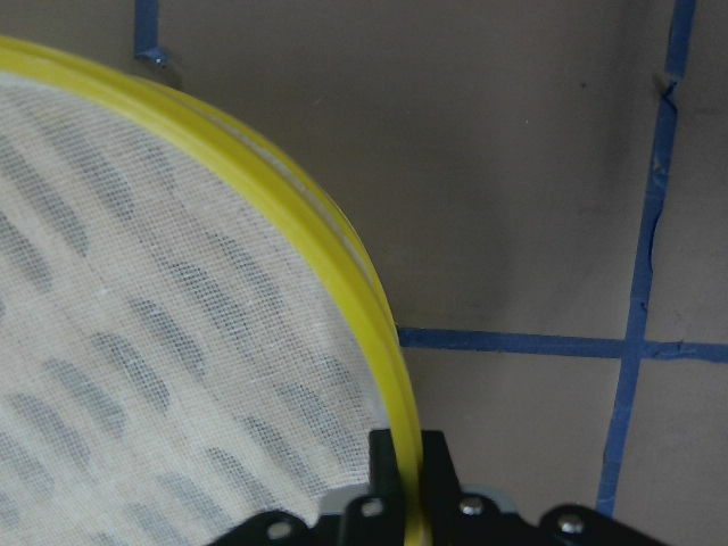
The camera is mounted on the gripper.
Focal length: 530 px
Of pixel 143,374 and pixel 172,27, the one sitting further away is pixel 172,27.
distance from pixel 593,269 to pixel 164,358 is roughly 20.1 centimeters
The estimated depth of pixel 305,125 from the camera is 24.2 centimeters.
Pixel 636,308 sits 26.6 centimeters from the camera.
